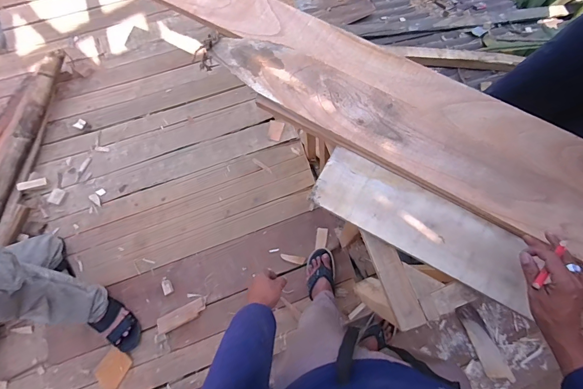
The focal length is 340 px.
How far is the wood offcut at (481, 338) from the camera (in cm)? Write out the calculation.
Edge pixels: (467, 304), (510, 382)
Physical span ≈ 33.7 cm
Span in pixels = √((510 - 467)² + (382 - 304)²) = 89 px
Distance from the camera = focal length · physical span / span in pixels = 340 · 33.7 / 89 = 128.7 cm
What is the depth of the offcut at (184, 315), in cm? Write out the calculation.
Edge pixels: (157, 329), (206, 303)
Physical span ≈ 20.6 cm
Span in pixels = √((206 - 157)² + (329 - 303)²) = 55 px
Distance from the camera = focal length · physical span / span in pixels = 340 · 20.6 / 55 = 127.3 cm
